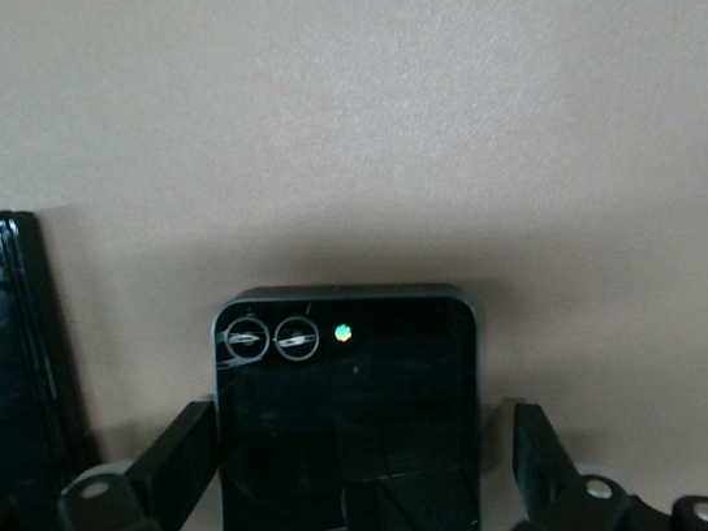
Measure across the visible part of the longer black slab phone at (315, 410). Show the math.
Actual span ≈ 6.9 cm
Edges: (219, 412), (476, 407)
Span in the image = √((476 − 219)² + (412 − 407)²) = 257 px
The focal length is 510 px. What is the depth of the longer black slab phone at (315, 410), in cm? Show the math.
Distance = focal length × actual span / span in the image = 510 × 6.9 / 257 = 13.7 cm
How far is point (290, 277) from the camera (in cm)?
14.7
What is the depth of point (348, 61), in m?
0.143
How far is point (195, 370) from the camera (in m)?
0.149
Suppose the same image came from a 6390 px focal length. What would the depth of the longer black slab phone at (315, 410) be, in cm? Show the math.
Distance = focal length × actual span / span in the image = 6390 × 6.9 / 257 = 171.6 cm
